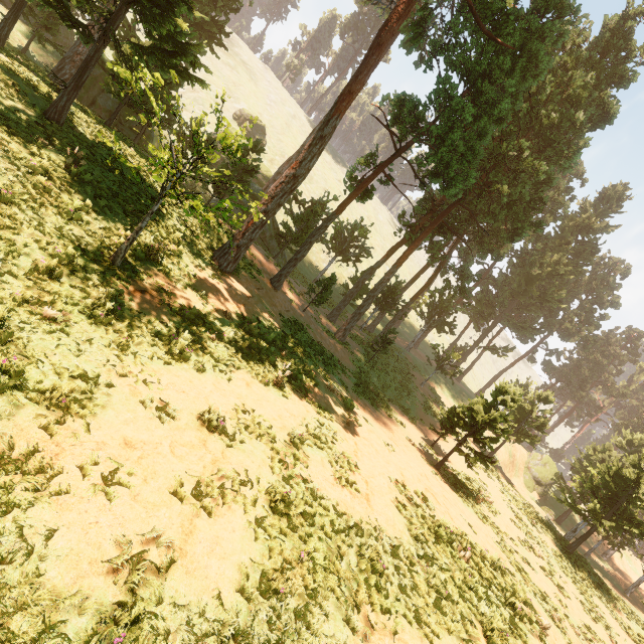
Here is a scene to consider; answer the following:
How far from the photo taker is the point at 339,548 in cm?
630

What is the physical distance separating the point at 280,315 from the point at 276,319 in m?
1.23

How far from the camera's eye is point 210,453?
20.7 feet

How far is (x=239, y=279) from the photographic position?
16.7 m

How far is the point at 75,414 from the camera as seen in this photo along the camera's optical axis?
514 centimetres

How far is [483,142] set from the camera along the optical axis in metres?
19.5

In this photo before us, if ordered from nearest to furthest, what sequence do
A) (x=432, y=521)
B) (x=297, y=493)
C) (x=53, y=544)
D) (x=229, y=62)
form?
(x=53, y=544), (x=297, y=493), (x=432, y=521), (x=229, y=62)

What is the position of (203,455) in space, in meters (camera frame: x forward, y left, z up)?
(6.13, 2.25, -2.54)

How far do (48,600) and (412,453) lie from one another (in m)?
16.2

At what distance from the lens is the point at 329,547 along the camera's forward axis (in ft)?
20.2

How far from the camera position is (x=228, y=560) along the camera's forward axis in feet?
15.4

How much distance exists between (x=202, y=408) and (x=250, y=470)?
1886 mm

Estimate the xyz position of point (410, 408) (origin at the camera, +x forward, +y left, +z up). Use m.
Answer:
(27.42, -7.50, -7.33)

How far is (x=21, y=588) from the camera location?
10.0 ft

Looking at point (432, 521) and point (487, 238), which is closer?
point (432, 521)

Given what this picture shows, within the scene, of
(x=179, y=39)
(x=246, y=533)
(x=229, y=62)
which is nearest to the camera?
(x=246, y=533)

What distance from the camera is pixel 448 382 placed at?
43281 millimetres

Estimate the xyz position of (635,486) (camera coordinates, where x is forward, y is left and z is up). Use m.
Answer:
(20.45, -19.91, -10.45)

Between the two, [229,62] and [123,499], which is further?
[229,62]

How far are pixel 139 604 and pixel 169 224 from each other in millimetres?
13505

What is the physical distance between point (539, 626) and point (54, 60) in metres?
46.9

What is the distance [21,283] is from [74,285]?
109 centimetres

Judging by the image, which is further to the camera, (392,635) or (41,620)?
(392,635)
